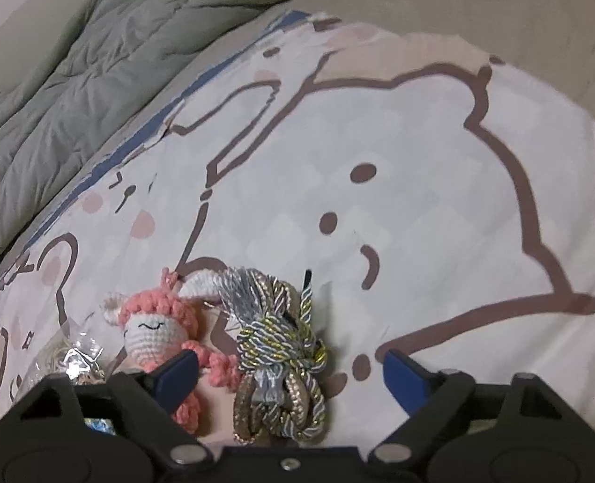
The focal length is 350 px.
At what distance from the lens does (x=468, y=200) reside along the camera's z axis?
0.637 feet

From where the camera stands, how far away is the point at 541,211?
0.17 meters

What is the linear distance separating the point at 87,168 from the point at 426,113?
1.714 ft

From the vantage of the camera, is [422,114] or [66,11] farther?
[66,11]

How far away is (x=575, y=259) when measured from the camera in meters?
0.15

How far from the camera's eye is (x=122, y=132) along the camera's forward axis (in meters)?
0.53

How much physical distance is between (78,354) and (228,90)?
0.33 meters

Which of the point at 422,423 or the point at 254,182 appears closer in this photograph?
the point at 422,423

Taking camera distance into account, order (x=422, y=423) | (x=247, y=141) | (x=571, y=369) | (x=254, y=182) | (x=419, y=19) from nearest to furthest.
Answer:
(x=422, y=423), (x=571, y=369), (x=254, y=182), (x=247, y=141), (x=419, y=19)

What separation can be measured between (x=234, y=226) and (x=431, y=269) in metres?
0.15

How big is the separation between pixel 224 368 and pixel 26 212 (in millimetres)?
598

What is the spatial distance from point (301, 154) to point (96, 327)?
24.0 cm

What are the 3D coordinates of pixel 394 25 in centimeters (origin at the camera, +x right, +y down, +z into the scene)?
(11.7, -26.4, 35.4)

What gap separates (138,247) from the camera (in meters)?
0.31

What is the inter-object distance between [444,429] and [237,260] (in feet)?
0.66

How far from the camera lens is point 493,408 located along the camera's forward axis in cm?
7.5

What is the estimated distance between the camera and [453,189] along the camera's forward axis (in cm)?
20.2

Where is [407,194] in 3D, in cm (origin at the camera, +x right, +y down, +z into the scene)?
(7.0, -3.0, 21.4)

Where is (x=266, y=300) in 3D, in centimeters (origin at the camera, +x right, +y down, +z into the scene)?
(-1.6, 3.0, 17.9)

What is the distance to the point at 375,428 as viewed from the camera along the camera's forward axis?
0.15 meters

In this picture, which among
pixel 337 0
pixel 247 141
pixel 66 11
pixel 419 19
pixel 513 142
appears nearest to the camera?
pixel 513 142

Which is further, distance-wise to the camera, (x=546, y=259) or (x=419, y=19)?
(x=419, y=19)

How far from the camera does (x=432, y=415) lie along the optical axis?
2.60 inches
